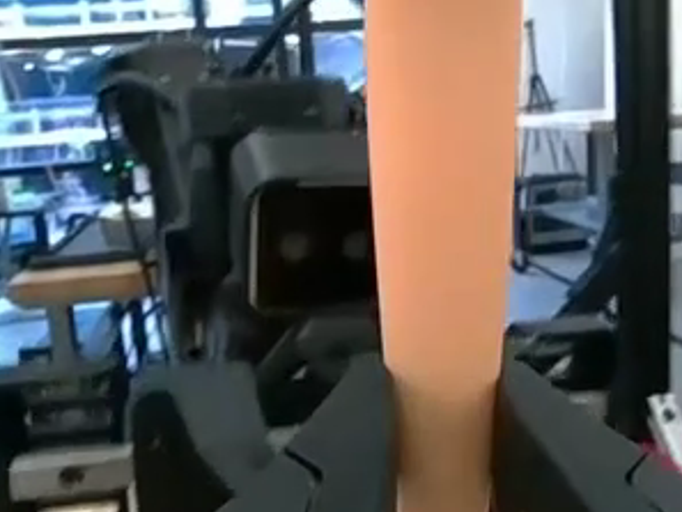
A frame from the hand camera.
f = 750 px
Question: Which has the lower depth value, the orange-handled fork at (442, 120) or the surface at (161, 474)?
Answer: the orange-handled fork at (442, 120)

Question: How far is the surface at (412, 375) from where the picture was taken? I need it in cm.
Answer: That's 9.3 centimeters.

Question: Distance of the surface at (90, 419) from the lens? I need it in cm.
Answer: I'd say 19.8 centimeters.

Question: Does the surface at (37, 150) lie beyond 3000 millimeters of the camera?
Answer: Yes.

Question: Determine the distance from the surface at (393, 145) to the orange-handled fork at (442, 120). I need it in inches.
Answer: Straight line: 0.3 inches.

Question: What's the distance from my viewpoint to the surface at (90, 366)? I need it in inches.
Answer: I'd estimate 7.8 inches.

